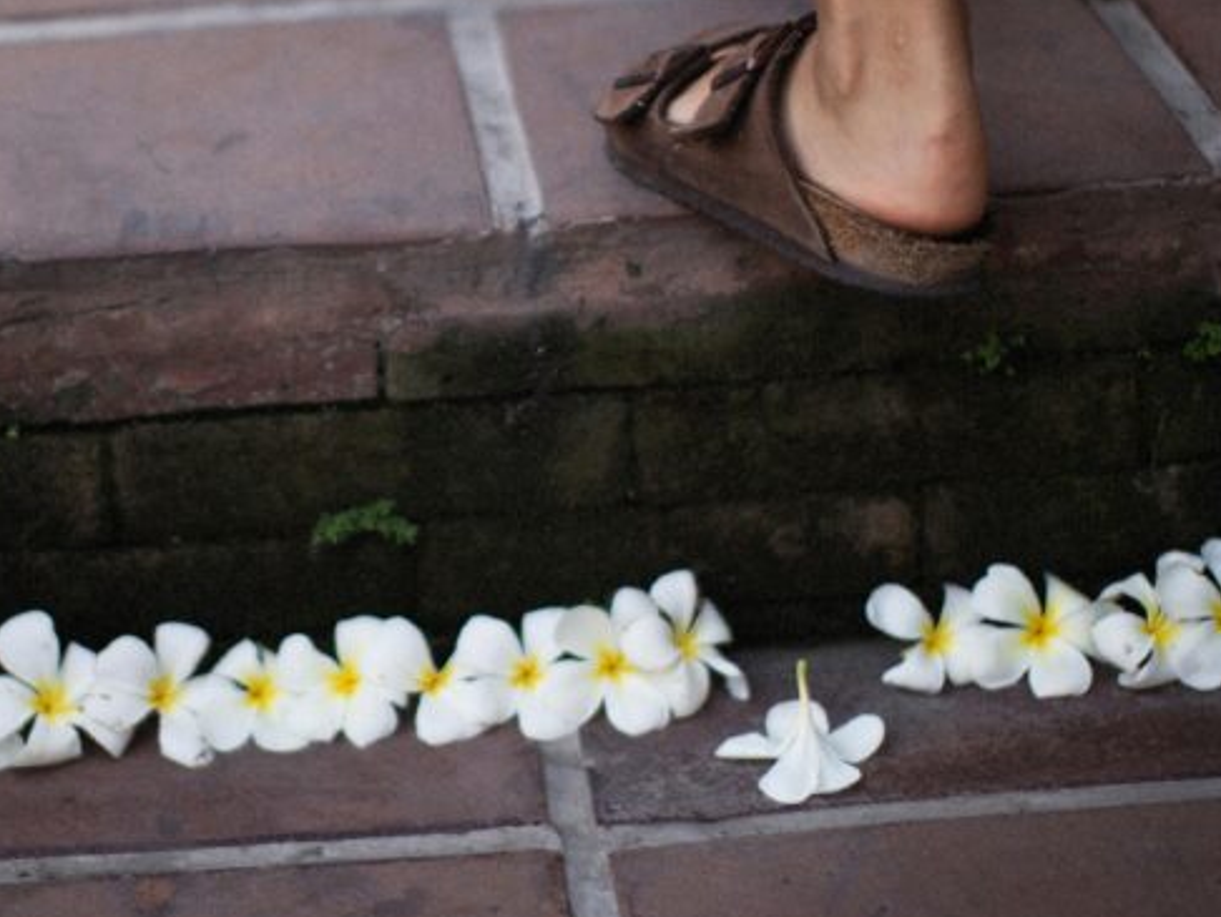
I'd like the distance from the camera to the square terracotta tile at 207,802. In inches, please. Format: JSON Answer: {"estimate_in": 58.1}
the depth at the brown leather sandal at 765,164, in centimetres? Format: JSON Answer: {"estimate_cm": 146.6}
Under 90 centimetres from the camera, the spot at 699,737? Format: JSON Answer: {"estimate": false}
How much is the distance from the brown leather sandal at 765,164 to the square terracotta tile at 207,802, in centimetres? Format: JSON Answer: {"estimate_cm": 36.7}
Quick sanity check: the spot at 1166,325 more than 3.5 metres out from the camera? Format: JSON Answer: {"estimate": false}
